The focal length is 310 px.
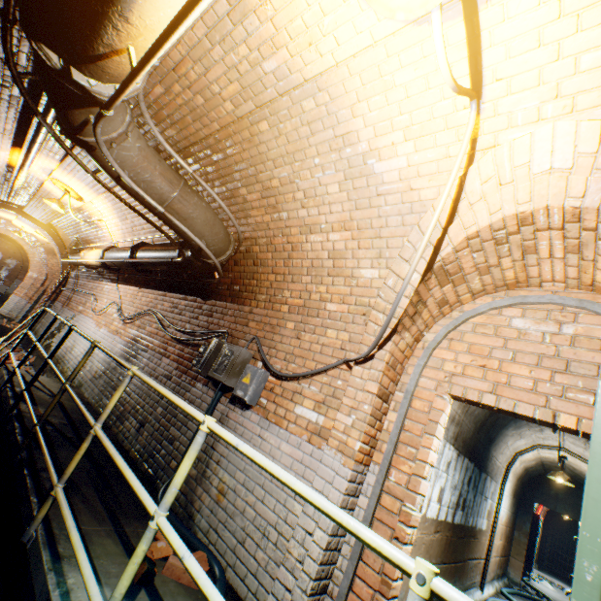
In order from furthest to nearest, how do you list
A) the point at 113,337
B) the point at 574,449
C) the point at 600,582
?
the point at 113,337
the point at 574,449
the point at 600,582

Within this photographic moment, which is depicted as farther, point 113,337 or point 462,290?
point 113,337

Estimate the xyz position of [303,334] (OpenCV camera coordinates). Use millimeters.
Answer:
(35, 385, 3507)

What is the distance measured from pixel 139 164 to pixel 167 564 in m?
3.26

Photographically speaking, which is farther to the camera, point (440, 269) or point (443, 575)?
point (443, 575)

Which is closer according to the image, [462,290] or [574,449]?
[462,290]

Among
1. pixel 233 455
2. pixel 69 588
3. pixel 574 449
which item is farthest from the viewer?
pixel 574 449

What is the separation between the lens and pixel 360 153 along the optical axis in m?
2.71

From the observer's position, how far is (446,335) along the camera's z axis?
2.78 meters

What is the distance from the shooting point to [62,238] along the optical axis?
41.9ft

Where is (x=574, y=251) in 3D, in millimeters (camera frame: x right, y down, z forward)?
(1853, -328, 2084)

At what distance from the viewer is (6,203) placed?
38.8 feet

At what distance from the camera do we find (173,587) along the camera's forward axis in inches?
89.8

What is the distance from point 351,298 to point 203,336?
2.71 metres

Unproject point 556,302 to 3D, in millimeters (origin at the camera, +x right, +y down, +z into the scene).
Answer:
(1985, 16, 2381)

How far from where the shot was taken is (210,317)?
16.1 feet

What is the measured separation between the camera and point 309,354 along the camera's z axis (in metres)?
3.36

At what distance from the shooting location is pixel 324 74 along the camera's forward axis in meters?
2.47

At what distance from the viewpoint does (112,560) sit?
2263 millimetres

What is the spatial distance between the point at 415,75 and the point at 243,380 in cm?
320

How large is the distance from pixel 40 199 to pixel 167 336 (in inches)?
291

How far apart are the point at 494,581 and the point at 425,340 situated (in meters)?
7.63

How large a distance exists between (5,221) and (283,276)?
64.3 feet
